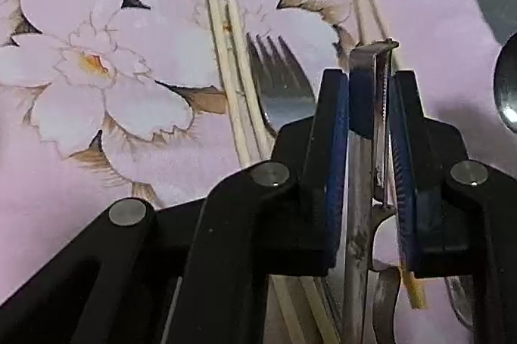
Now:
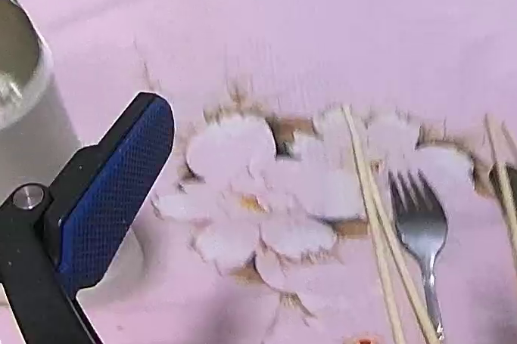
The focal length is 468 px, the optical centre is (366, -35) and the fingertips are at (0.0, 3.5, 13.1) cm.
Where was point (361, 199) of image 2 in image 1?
[216, 64]
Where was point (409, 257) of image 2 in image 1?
[272, 139]
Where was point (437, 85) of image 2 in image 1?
out of view
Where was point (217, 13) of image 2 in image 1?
out of view
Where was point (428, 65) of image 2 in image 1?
out of view
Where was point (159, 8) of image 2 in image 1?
out of view
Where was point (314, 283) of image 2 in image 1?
[168, 170]
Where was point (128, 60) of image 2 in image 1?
out of view
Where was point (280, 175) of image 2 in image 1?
[127, 30]
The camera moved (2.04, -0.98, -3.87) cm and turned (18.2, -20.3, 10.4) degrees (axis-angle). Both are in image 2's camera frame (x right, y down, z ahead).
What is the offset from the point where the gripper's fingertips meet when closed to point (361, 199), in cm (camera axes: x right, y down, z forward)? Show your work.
Same point in image 1: (216, 64)
Lens distortion: too large to triangulate
Depth ≈ 22.7 cm
Right of the camera ≈ -0.3 cm
Down from the camera ≈ 12.5 cm
From the fingertips = (right, down, depth) − fingertips = (-0.3, 12.5, 22.7) − (0.0, 3.5, 13.1) = (-0.3, 9.0, 9.6) cm
Is that point where the fingertips would close? no
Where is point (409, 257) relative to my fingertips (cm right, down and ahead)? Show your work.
Same point in image 1: (272, 139)
Lens distortion: too large to triangulate
Depth ≈ 19.5 cm
Right of the camera ≈ 2.1 cm
Down from the camera ≈ 14.2 cm
From the fingertips = (right, down, depth) − fingertips = (2.1, 14.2, 19.5) − (0.0, 3.5, 13.1) = (2.1, 10.7, 6.4) cm
Is that point where the fingertips would close? no
